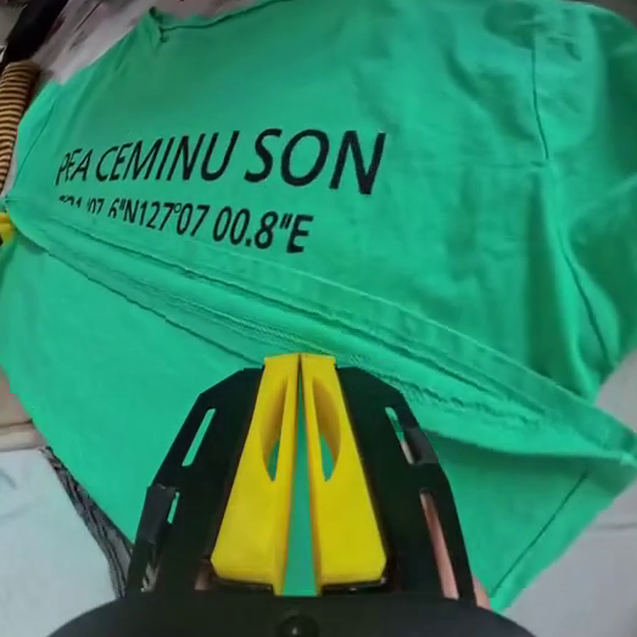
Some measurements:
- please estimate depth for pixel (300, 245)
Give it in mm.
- Around 175 mm
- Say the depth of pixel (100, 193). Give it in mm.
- Around 250 mm
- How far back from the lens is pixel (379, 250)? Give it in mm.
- Around 160 mm
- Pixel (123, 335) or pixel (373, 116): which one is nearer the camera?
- Pixel (373, 116)
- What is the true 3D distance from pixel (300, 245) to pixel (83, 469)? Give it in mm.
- Around 238 mm
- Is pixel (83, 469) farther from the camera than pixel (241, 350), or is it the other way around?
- Pixel (83, 469)
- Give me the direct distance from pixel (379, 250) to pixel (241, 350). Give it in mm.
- Around 87 mm
